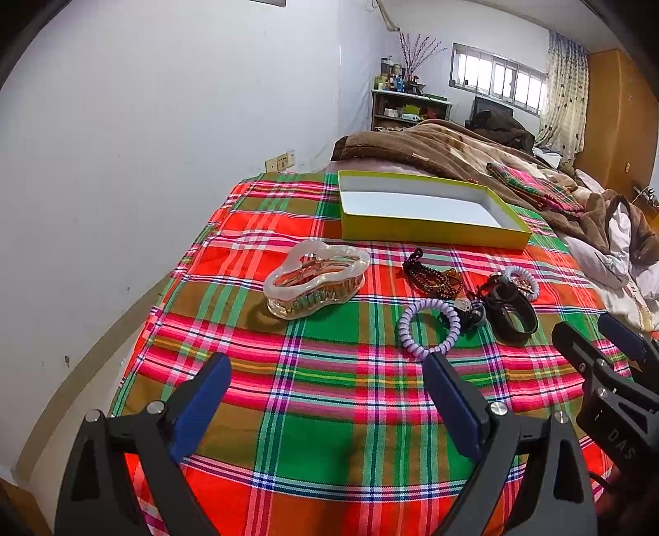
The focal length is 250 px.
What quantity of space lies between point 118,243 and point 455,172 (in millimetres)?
1041

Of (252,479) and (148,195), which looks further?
(148,195)

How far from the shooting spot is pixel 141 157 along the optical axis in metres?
0.578

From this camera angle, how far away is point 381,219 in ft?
0.873

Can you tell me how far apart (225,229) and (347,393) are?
0.246 m

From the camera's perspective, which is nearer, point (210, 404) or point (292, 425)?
point (210, 404)

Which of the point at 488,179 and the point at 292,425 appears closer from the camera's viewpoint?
the point at 292,425

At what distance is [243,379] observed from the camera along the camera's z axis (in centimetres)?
16.7

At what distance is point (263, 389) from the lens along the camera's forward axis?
161mm

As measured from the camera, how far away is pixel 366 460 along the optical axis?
0.413 feet

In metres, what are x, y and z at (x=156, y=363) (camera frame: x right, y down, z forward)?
(-0.137, 0.064, 0.165)

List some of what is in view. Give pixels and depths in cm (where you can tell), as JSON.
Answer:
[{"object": "purple coil hair tie", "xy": [428, 328]}, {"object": "empty yellow box", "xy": [432, 230], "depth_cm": 27.4}, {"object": "white coil tie", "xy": [523, 282]}, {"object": "black band", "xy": [510, 309]}, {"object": "plaid cloth", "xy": [329, 412], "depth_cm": 14.8}]

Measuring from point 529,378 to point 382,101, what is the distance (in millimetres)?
2556

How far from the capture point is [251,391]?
15.9 cm

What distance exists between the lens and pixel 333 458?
4.98 inches

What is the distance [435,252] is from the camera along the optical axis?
273mm

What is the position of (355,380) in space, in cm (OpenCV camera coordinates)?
(2.1, 6.8, 16.9)

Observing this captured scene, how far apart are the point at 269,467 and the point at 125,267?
2.871ft
